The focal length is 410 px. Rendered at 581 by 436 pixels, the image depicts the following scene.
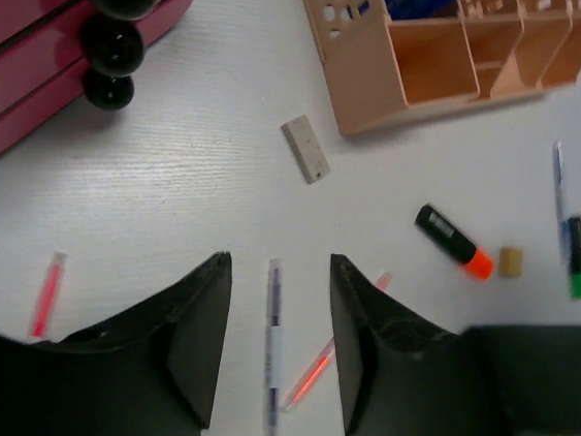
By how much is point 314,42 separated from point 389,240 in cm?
19.5

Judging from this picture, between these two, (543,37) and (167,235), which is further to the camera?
(543,37)

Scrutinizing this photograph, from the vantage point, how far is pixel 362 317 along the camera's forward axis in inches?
3.37

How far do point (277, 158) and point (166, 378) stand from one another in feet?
0.915

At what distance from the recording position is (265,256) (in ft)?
1.086

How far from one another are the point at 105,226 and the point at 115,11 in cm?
16.8

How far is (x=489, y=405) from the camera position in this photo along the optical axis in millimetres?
31

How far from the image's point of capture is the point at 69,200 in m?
0.272

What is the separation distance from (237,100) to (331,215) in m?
0.126

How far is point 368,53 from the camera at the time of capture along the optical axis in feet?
1.013

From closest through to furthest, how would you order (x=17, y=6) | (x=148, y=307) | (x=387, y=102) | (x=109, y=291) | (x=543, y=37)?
(x=148, y=307)
(x=17, y=6)
(x=109, y=291)
(x=387, y=102)
(x=543, y=37)

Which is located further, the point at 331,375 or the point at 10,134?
the point at 331,375

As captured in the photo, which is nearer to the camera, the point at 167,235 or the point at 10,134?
the point at 10,134

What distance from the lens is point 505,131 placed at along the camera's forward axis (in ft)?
1.552

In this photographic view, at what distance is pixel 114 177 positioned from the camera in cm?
28.5

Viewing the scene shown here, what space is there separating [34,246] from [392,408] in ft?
0.894

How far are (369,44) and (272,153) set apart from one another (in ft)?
0.371

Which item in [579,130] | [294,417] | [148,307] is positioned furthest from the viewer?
[579,130]

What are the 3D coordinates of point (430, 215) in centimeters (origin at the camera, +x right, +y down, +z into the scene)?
(13.8, -0.3, 39.7)

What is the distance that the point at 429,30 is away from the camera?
32.4 centimetres

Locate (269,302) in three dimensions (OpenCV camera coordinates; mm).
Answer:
(-17, 68, 330)

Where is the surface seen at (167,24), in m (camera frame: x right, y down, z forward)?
(-0.087, -0.137, 0.285)

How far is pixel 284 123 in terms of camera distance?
0.346 m
